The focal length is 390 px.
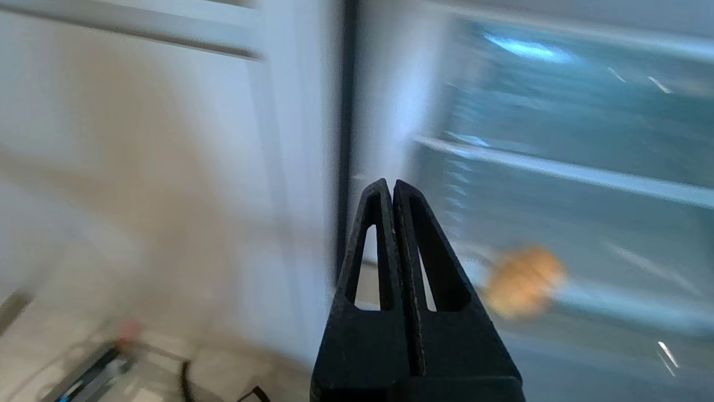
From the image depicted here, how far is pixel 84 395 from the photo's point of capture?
1216 mm

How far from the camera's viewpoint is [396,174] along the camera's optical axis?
48.0 centimetres

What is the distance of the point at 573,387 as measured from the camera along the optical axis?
751mm

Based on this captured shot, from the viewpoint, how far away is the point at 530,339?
24.54 inches

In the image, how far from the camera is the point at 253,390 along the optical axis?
3.945 feet

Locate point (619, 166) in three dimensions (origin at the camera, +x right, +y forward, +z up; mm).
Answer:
(301, 442, 39)

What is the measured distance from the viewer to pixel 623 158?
1.426 ft

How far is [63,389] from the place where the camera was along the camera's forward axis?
1225mm

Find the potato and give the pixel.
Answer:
[524, 280]

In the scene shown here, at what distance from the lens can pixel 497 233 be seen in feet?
1.723

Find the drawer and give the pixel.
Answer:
(603,180)
